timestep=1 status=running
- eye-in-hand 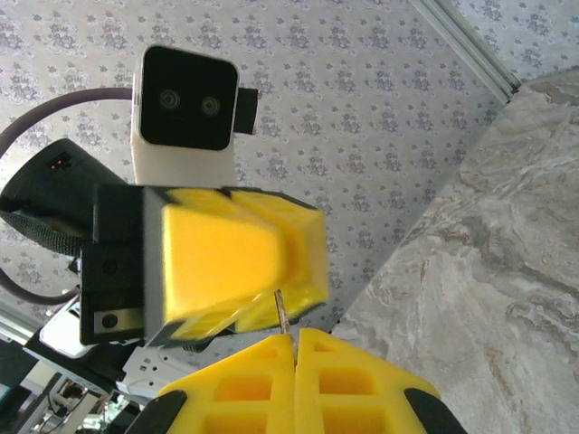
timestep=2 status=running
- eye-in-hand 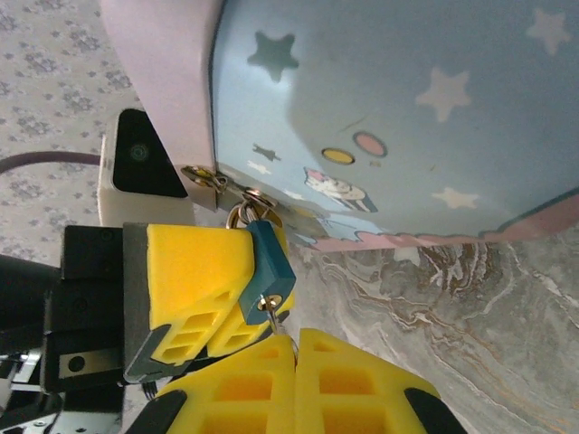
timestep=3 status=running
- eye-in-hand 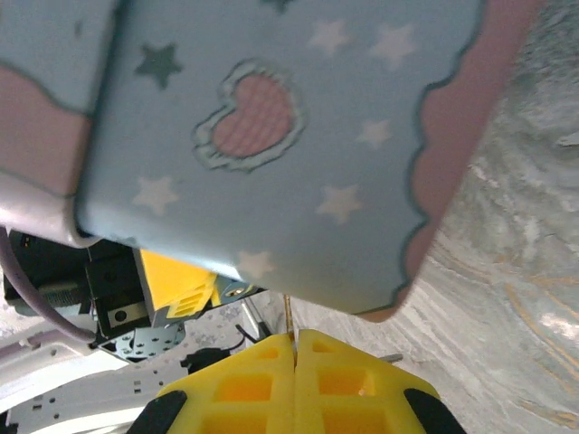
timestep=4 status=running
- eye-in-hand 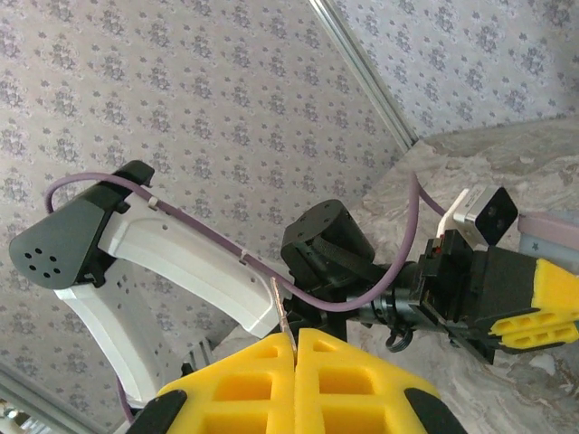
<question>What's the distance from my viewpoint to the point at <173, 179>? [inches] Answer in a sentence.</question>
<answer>The scene depth at the point at <173, 179> is 30 inches.</answer>
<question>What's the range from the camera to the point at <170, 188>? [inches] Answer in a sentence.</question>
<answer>From the viewpoint of this photo, the point at <170, 188> is 30 inches away.</answer>
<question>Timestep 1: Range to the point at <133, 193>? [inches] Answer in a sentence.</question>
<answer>Looking through the camera, the point at <133, 193> is about 6 inches away.</answer>
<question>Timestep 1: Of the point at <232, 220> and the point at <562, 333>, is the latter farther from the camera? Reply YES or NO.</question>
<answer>YES</answer>
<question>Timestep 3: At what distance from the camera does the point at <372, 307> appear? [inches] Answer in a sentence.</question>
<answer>The distance between the lens and the point at <372, 307> is 3 inches.</answer>
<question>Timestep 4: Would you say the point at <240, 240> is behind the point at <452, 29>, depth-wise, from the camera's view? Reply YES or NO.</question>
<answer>YES</answer>
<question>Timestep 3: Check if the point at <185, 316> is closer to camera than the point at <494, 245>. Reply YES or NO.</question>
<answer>NO</answer>
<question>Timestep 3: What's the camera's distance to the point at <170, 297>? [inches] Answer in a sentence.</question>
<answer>The depth of the point at <170, 297> is 6 inches.</answer>
